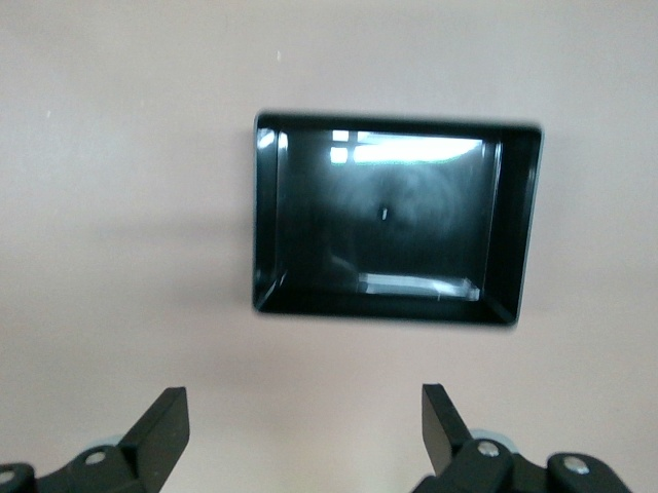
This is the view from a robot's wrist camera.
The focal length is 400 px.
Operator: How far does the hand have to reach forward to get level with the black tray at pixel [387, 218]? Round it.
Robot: about 0.40 m
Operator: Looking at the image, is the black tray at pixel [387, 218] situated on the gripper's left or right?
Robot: right
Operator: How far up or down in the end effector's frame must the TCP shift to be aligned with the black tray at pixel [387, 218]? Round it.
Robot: up by 0.06 m
